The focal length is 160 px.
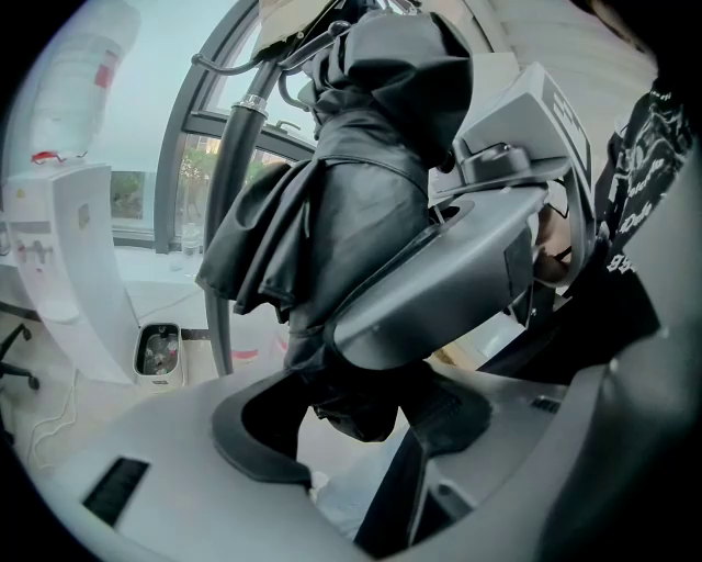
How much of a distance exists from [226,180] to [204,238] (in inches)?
3.69

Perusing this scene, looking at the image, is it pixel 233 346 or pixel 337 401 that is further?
pixel 233 346

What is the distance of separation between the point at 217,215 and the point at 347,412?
0.908ft

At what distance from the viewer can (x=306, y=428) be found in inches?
21.93

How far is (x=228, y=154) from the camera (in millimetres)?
152

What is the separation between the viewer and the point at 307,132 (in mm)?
669

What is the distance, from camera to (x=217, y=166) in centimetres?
15.5

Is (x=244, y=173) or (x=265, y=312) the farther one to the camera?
(x=265, y=312)

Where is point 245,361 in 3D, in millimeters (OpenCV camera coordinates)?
(-455, 344, 591)

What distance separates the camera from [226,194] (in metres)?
0.18

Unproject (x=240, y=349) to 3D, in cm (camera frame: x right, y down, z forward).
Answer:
(-43.6, 26.9, 54.9)

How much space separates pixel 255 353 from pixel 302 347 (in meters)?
0.70

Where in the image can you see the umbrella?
(351,221)

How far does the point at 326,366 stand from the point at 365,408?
0.05 metres

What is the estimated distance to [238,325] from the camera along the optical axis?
526 mm

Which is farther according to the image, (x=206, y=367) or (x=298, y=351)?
(x=206, y=367)

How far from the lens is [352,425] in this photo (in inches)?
3.77

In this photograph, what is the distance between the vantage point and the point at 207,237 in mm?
197
